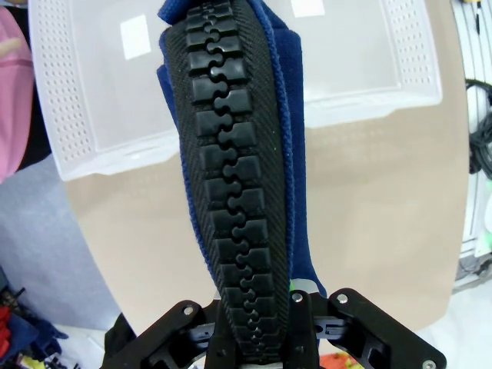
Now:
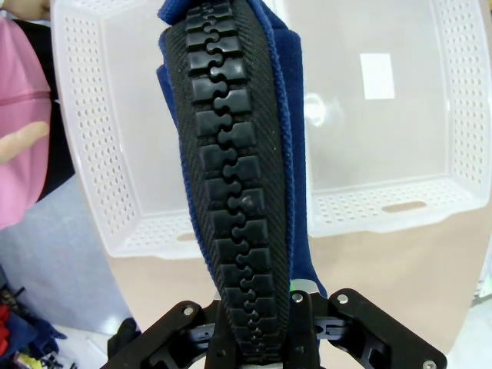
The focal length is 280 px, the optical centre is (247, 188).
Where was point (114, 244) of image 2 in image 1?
[67, 170]
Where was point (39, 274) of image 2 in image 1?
[38, 271]
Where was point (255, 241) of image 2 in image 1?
on the gripper
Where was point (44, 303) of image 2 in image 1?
[44, 301]
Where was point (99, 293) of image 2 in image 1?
[96, 287]
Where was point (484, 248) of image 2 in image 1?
[465, 180]
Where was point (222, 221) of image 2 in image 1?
on the gripper
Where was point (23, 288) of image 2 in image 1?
[23, 289]
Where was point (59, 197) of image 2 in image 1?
[53, 191]
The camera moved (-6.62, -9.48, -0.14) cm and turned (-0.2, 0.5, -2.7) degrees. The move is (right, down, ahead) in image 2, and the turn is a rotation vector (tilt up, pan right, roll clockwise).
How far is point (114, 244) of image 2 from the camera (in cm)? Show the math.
Match in image 1: (67, 170)
Lens distortion: too large to triangulate
Depth ≈ 28.2 cm
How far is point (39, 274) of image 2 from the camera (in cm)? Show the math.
Match in image 1: (38, 271)
Lens distortion: too large to triangulate
Depth ≈ 164.1 cm
